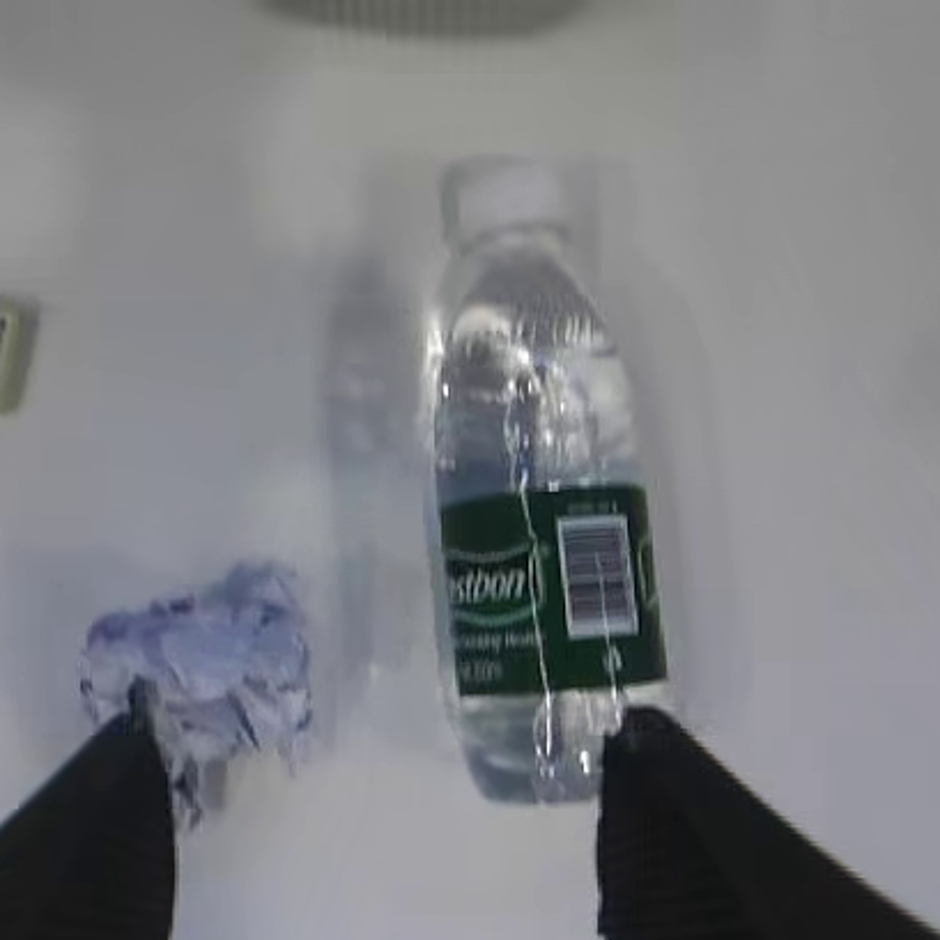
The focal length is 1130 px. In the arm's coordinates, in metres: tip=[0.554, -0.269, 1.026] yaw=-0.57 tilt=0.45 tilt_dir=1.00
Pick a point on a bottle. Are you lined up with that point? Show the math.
Bottle: at (548, 580)
Spot straight below the gripper: (367, 608)
Error right in the image ≈ 0.047 m
Error up in the image ≈ 0.011 m
Image right, in the arm's axes = (cos(yaw), sin(yaw)) = (cos(-0.57), sin(-0.57)) = (0.842, -0.540)
Image up, in the arm's axes = (-sin(yaw), cos(yaw)) = (0.540, 0.842)
Move = error right × image right + error up × image up = 0.047 × (0.842, -0.540) + 0.011 × (0.540, 0.842) = (0.046, -0.016) m
Goal = tip + move = (0.554, -0.269) + (0.046, -0.016) = (0.600, -0.285) m
Length of the move = √(0.046² + (-0.016)²) = 0.049 m
Lined up (within 0.02 m)? 0.049 ≥ 0.02, so no
